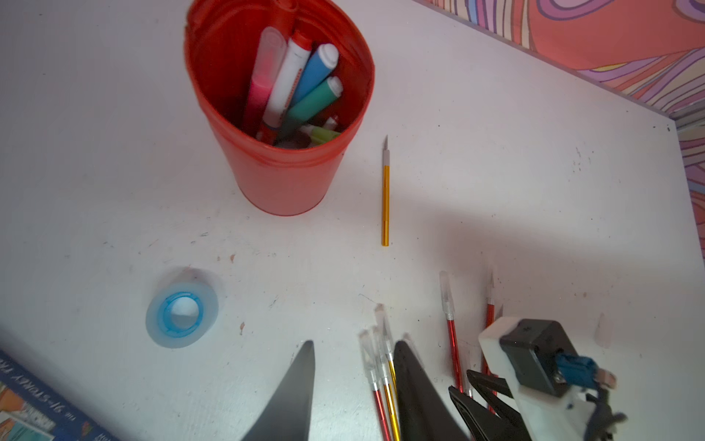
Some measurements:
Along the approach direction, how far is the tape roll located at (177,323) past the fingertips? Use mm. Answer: That'd be 94 millimetres.
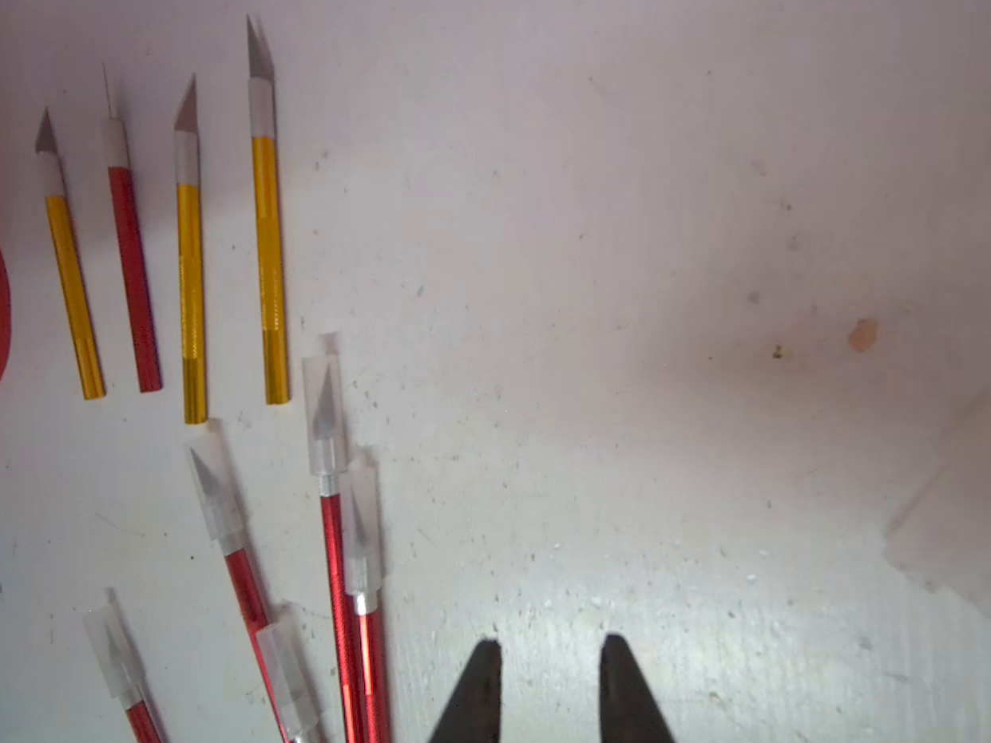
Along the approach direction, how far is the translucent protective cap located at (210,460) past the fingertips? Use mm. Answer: That'd be 129 millimetres.
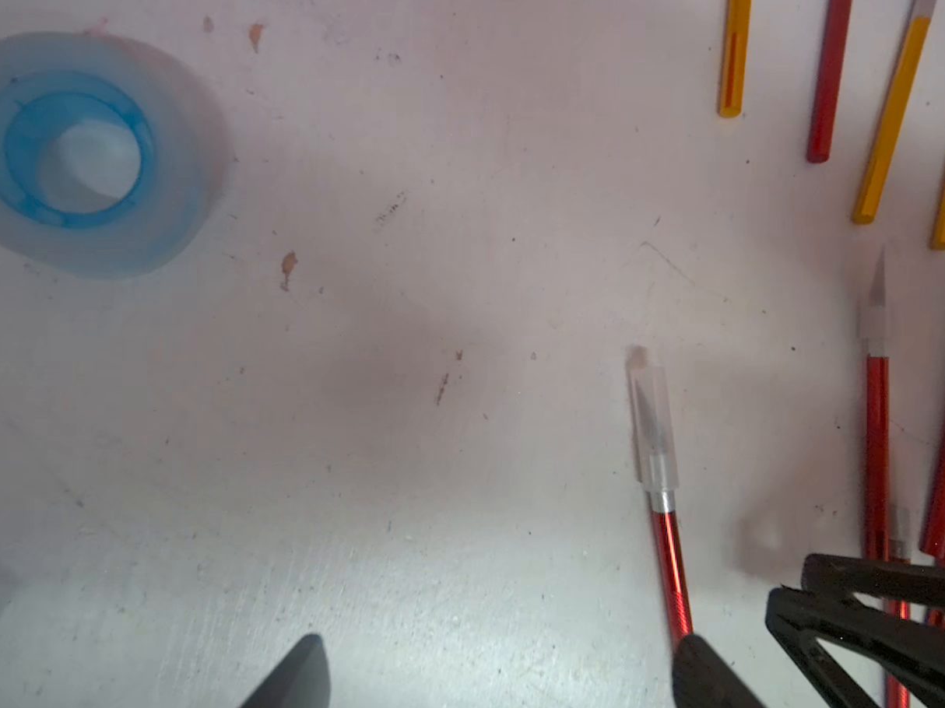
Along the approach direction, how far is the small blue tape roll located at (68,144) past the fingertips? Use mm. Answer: That'd be 81 millimetres.
